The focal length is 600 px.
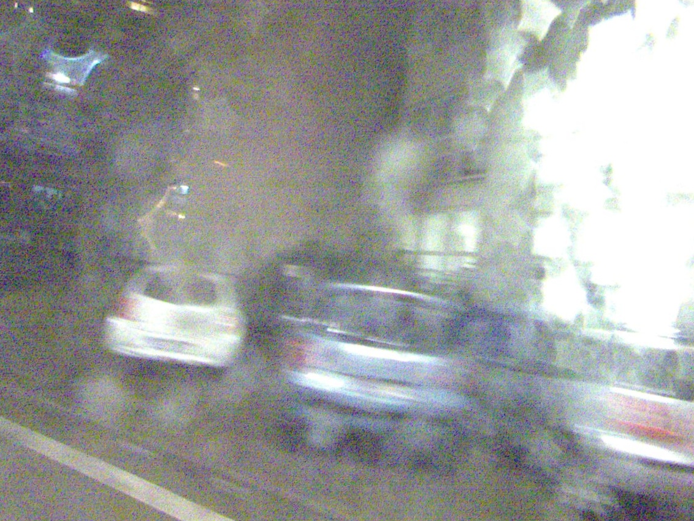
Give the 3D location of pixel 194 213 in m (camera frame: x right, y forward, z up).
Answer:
(-5.02, 20.96, 1.49)

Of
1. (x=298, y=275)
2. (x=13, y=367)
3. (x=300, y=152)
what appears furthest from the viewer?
(x=300, y=152)

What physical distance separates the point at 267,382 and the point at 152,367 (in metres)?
1.84

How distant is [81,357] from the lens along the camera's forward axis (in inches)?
344

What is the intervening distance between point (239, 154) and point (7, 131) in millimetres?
13469

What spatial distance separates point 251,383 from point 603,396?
18.8 feet

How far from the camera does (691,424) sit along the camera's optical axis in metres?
4.03

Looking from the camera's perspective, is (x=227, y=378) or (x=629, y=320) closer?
(x=227, y=378)

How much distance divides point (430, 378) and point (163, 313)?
4457mm

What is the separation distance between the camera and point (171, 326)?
834 cm

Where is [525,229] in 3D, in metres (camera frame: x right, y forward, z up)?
(5.44, 18.04, 0.91)

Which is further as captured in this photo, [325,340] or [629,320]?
[629,320]

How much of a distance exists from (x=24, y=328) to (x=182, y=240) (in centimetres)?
1287

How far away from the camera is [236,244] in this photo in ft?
70.7

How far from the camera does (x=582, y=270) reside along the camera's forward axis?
62.9 feet

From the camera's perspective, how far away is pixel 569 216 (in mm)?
16782

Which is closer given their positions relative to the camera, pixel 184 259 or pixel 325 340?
pixel 325 340

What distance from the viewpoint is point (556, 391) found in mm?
5147

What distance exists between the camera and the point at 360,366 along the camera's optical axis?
5157mm

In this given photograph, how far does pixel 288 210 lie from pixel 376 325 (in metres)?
17.5

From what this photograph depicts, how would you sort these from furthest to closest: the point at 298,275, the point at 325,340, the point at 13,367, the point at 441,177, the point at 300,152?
1. the point at 300,152
2. the point at 441,177
3. the point at 298,275
4. the point at 13,367
5. the point at 325,340

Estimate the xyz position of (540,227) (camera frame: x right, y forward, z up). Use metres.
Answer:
(5.98, 18.19, 0.99)

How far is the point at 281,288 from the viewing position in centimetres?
1489
